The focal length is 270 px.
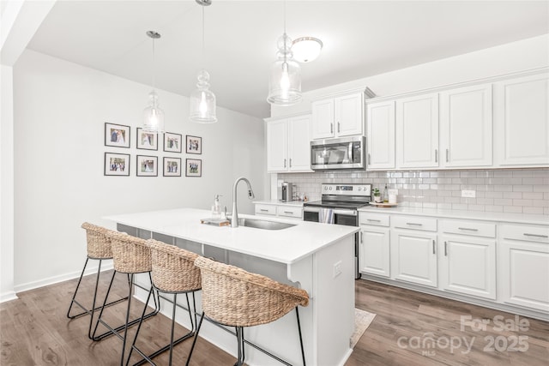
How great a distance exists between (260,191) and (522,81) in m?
4.97

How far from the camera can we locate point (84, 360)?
6.18ft

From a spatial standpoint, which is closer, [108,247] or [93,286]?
[108,247]

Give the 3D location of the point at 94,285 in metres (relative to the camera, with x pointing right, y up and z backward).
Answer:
(-2.18, -1.24, -3.23)

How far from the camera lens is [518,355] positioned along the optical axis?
193 centimetres

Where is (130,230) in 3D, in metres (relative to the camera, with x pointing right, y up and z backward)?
(-1.46, -0.48, -2.72)

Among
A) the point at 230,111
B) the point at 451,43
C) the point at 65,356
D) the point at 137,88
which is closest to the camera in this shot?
the point at 65,356

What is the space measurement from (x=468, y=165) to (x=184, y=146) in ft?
13.7

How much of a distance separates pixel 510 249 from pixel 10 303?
4942 mm

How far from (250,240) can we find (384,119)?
2.63 meters

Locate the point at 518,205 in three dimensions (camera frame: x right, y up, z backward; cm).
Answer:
(262, -24, -286)

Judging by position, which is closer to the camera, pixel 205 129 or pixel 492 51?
pixel 492 51

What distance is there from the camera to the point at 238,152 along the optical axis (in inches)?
233

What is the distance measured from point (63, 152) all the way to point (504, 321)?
5.09m

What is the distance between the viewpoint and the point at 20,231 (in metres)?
3.08

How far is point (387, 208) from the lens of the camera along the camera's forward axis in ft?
11.0

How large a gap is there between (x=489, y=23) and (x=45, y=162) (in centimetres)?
506

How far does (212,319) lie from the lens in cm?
138

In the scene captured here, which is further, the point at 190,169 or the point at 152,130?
the point at 190,169

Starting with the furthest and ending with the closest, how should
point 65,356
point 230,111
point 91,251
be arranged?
point 230,111
point 91,251
point 65,356

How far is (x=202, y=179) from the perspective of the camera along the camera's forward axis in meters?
5.08

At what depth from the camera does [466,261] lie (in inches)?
105

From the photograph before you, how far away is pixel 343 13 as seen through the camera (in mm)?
2426
